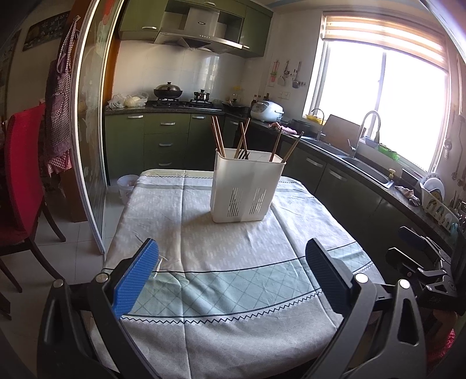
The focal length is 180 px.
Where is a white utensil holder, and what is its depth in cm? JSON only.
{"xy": [243, 184], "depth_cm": 36.2}
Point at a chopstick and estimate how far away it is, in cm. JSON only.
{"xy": [241, 140], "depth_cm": 37.3}
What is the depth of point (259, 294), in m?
0.263
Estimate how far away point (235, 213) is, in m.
0.400
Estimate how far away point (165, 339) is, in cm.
16.5
